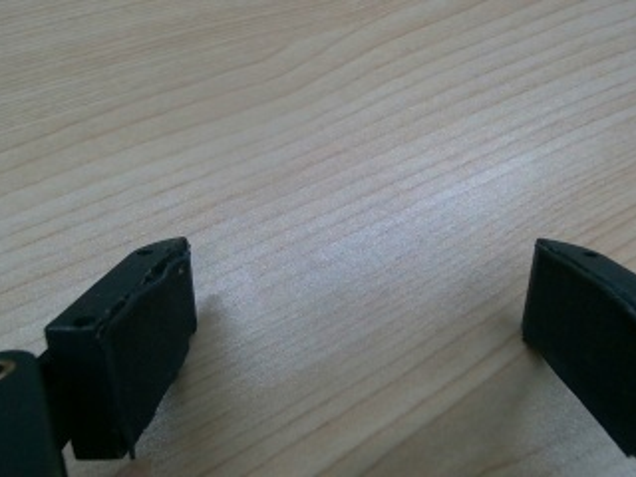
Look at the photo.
**How much further from the camera does the spot at pixel column 275, row 28 appear to be than the spot at pixel column 88, row 440? Measure in cm.**
9.0

**For this image, is the camera closer to the spot at pixel column 549, row 380 or not, when compared with the spot at pixel column 513, row 84? (yes/no)**
Yes

**At what distance from the camera does the spot at pixel column 450, row 102 appear? Measure in cm.**
13.7

**Camera-to-spot at pixel column 122, row 328 range? Measure in cm.**
6.4

**If I'm looking through this camera, how far away is the spot at pixel column 100, row 74? Measure in cm.**
14.3

**Report the point-to-point distance between the spot at pixel column 513, row 84 and the spot at pixel column 88, row 440. Measure in cm.**
14.9

**Give me the direct distance from the spot at pixel column 100, row 74 to the spot at pixel column 549, row 380. Measure in cm.**
15.9

**Judging from the image, how far is the spot at pixel column 275, row 28 from the spot at pixel column 122, row 328? Measure in cm.**
12.8

